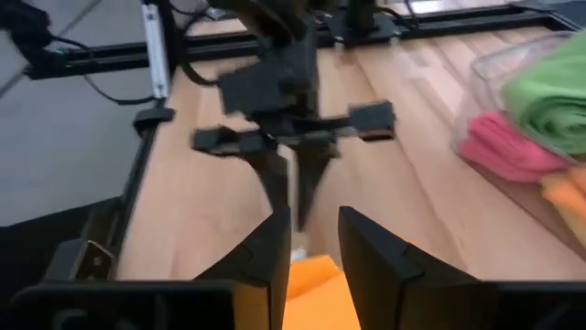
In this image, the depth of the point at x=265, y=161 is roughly 260 mm.
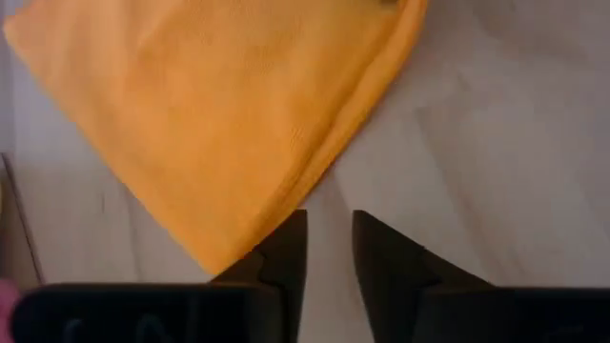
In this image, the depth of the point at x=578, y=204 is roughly 122 mm.
